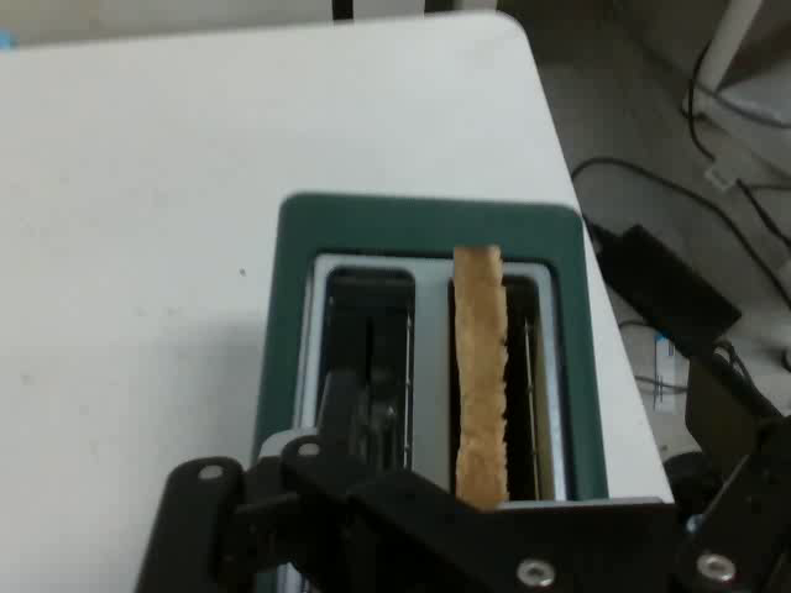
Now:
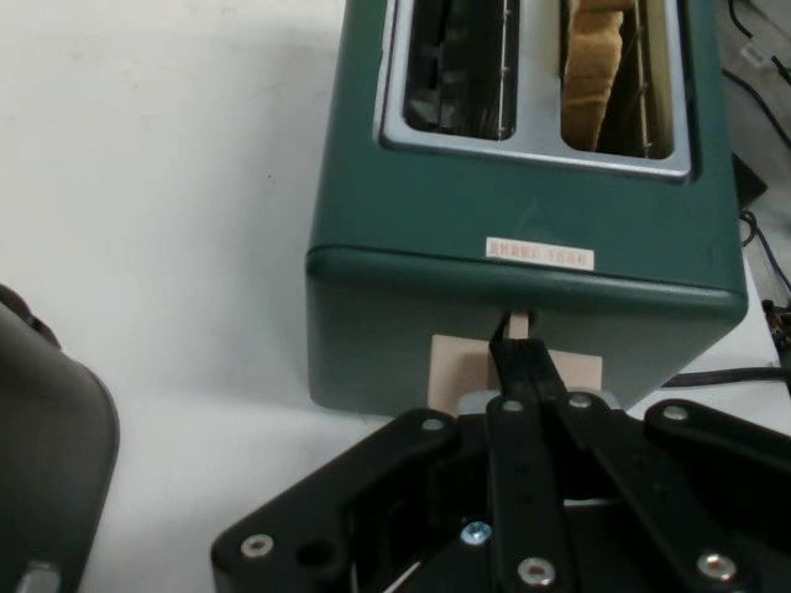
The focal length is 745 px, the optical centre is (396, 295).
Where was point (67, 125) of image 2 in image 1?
[15, 458]
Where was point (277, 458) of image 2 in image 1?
out of view
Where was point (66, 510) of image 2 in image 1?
out of view
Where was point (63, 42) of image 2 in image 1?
[11, 365]
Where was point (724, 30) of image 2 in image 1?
[686, 152]
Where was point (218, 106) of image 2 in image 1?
[163, 420]
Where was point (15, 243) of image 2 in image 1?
out of view
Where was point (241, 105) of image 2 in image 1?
[186, 416]
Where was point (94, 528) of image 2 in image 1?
out of view
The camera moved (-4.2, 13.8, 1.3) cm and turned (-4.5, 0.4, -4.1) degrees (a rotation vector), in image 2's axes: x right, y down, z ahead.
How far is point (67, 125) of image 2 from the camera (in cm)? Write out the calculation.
In image 1: (15, 458)
Lens distortion: small
Without the rotation = (15, 458) rotated by (4.5, -0.4, 4.1) degrees = (5, 371)
Parallax in y = 371 - 125 = 246 px
Pixels from centre = 371 - 295 = 76 px
Depth = (focal length * move down - pixels from centre * move ahead) / parallax = (745 * 13.8 - 76 * 1.3) / 246 = (10281 - 98.8) / 246 = 10182.2 / 246 = 41.4 cm
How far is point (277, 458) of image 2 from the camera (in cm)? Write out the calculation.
In image 1: out of view, so can't triangulate
Estimated depth ~ 35.4 cm
